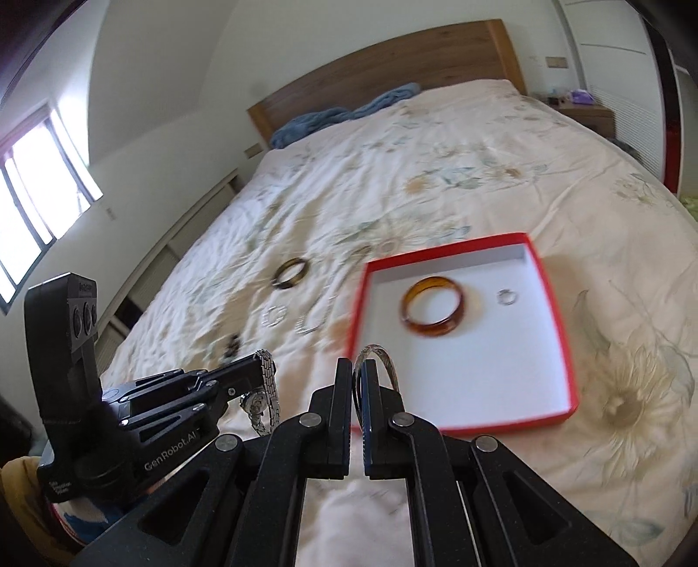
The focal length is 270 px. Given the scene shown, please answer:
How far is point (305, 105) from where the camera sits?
4.826 feet

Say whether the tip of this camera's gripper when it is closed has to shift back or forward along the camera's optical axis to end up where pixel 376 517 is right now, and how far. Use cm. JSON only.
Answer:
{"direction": "forward", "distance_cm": 4.0}

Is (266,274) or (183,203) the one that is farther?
(183,203)

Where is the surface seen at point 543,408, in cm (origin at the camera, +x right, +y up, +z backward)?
(16.1, -9.5, -17.5)

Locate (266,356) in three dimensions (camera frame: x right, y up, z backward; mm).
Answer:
(-60, -40, -172)

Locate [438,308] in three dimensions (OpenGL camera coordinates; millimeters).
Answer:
(93, -12, -293)

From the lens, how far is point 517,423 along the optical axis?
0.511 ft

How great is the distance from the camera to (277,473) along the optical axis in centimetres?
5.1

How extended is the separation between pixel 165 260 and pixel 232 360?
4.980 ft

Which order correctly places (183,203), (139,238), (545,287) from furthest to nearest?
1. (183,203)
2. (139,238)
3. (545,287)

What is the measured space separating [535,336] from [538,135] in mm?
620

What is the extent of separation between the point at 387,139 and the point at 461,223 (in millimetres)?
663

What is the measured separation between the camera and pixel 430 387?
240 mm

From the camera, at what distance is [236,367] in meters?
0.155

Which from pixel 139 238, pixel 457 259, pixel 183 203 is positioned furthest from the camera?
pixel 183 203

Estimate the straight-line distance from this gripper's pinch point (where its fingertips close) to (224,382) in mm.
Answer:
83

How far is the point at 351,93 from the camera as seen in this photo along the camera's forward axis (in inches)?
53.33

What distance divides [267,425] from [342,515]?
114 mm

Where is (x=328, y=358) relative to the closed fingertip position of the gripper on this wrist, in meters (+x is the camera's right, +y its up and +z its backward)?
(-0.034, -0.037, -0.190)

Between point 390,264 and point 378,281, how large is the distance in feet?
0.107

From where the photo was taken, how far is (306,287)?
0.440 meters

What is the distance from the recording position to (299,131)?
4.201ft

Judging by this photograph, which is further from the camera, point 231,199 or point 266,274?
point 231,199

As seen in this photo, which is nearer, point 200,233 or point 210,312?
point 210,312

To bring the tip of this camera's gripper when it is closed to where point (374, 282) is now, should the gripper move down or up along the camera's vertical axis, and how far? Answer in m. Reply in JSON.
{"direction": "up", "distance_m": 0.057}

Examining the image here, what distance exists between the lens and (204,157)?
5.519 feet

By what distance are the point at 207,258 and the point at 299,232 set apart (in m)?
0.478
